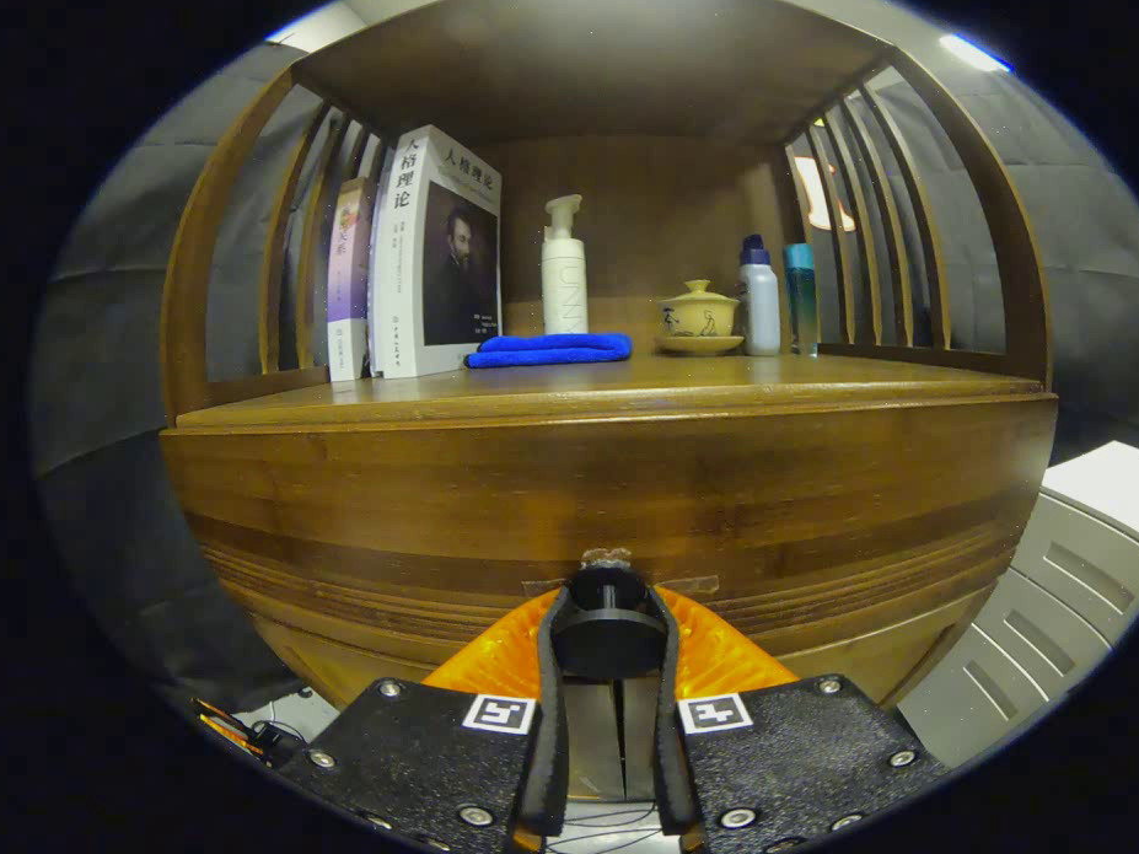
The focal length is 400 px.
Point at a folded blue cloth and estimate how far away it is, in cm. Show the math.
Location: (551, 349)
Endpoints: (474, 353), (632, 345)
Size in the image = sqrt((632 - 474)^2 + (353 - 345)^2) = 158 px
True size ≈ 13.5 cm
Distance from the camera = focal length * true size / size in the image = 400 * 13.5 / 158 = 34.2 cm
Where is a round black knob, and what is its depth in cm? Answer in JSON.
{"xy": [607, 633], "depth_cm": 10.8}
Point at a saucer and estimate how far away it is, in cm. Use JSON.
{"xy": [700, 347], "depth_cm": 35.2}
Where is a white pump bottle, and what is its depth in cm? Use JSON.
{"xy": [564, 270], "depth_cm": 34.8}
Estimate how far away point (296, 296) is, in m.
0.250
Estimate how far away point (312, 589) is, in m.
0.153
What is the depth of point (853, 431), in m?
0.130
